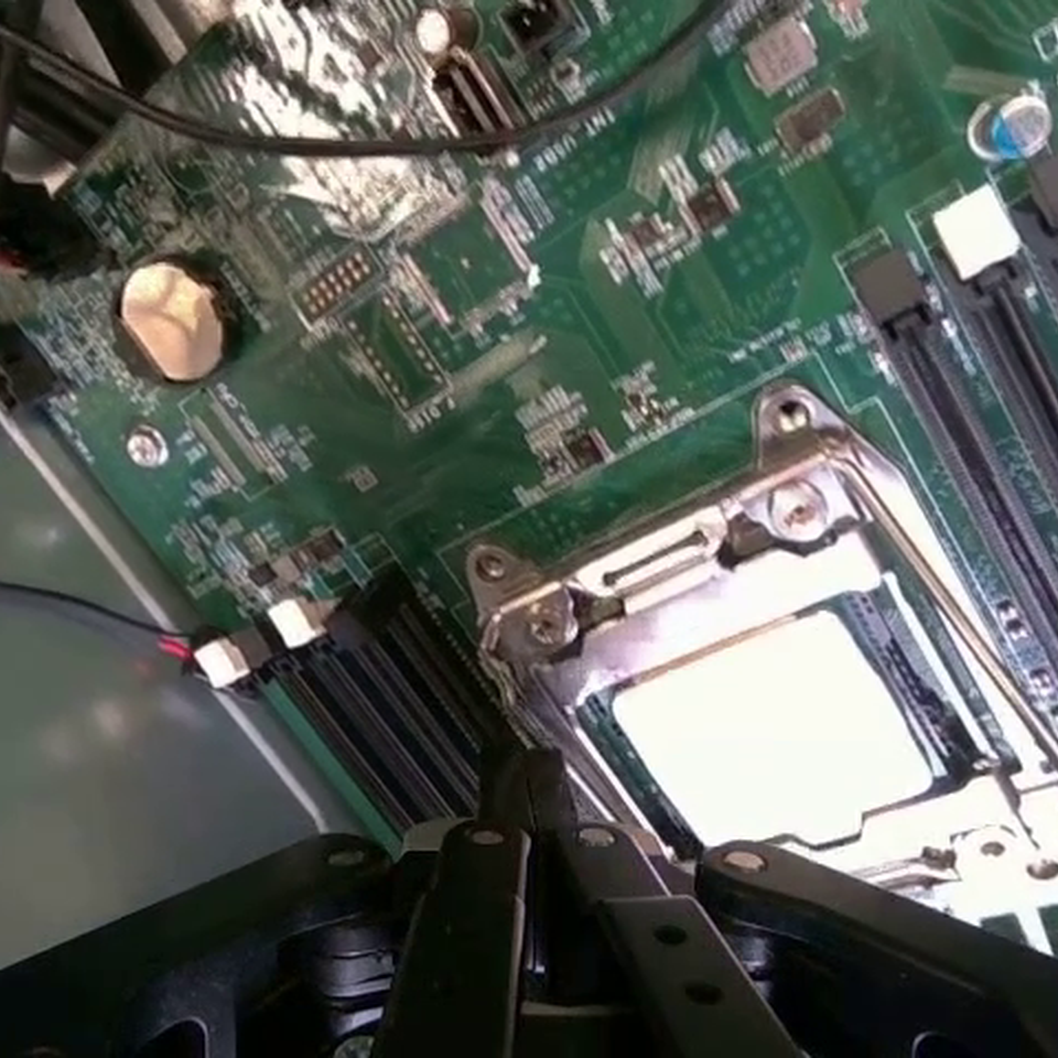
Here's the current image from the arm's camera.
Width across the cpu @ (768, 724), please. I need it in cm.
4.2cm
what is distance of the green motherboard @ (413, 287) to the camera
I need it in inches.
5.5in
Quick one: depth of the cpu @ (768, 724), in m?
0.146m
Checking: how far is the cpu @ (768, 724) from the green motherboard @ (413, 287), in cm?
9.3cm
